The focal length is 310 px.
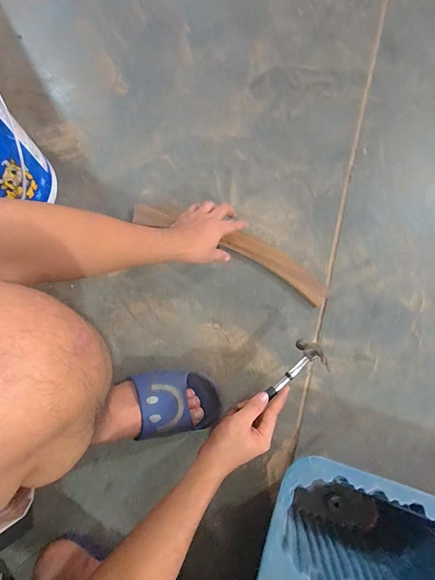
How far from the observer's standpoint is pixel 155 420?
1.722 feet

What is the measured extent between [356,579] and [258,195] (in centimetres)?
68.1

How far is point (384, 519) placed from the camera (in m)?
0.523

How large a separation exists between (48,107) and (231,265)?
2.044 ft

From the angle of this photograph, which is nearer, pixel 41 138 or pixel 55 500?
pixel 55 500

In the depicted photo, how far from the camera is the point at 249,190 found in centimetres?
69.5

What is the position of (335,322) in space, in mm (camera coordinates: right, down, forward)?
(240, 65, 624)

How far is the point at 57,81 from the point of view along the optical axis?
0.782m

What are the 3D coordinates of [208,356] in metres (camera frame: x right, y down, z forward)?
(-0.017, 0.133, 0.615)

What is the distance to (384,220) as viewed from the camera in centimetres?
67.1

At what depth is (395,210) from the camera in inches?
26.59

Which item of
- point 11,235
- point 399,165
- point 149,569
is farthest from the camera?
point 399,165

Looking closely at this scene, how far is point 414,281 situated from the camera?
637 mm

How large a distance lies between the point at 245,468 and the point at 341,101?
83.9cm

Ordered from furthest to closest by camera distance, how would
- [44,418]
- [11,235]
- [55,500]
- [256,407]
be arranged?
[55,500]
[256,407]
[11,235]
[44,418]

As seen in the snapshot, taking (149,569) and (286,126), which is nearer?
(149,569)

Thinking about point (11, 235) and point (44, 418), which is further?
point (11, 235)

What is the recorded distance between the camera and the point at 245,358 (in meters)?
0.613

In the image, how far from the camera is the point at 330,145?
0.713m

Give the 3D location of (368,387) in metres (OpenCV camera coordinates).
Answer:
(0.292, 0.189, 0.595)

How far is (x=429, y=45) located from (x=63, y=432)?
109.4cm

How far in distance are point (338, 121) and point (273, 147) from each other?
168 millimetres

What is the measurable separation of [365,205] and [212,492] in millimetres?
629
